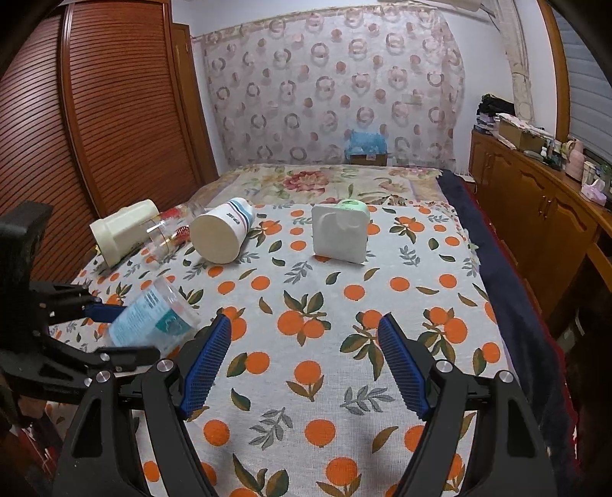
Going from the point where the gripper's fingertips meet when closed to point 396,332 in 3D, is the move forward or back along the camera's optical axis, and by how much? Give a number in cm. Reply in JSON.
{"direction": "back", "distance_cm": 3.4}

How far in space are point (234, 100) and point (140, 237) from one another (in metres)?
2.10

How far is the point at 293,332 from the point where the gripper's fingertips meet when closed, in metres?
0.08

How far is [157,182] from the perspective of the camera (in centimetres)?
101.6

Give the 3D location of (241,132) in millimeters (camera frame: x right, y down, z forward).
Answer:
(-620, -1222, 2019)

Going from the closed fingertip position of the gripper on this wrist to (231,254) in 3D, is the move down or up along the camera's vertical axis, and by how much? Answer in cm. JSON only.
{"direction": "up", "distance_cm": 4.0}

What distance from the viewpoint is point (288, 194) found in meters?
1.12

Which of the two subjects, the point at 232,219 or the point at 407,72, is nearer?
the point at 232,219

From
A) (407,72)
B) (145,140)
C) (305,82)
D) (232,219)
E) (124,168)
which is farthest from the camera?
(305,82)

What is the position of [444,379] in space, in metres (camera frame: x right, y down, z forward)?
(0.048, 0.042, 0.063)

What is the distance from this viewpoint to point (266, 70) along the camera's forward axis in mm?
1592

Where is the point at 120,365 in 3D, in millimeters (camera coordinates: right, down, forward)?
(-128, 75, 113)

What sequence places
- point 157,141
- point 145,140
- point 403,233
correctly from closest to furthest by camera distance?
1. point 403,233
2. point 145,140
3. point 157,141

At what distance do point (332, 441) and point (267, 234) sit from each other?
0.28m

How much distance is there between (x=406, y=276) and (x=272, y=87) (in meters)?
2.16

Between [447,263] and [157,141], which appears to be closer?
[447,263]

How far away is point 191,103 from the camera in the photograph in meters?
1.34

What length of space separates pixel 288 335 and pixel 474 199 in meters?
1.17

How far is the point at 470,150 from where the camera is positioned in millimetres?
1601

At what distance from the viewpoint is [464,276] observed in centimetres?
22.0

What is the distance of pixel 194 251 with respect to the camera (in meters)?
0.33

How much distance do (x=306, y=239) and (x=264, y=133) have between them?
206.9 centimetres

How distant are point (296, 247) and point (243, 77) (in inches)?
86.73

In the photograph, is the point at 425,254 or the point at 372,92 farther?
the point at 372,92

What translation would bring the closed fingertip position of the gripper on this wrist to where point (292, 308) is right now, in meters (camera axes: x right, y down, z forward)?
(-0.013, 0.013, 0.096)

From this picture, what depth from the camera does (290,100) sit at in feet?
5.74

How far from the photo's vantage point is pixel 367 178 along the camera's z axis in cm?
118.5
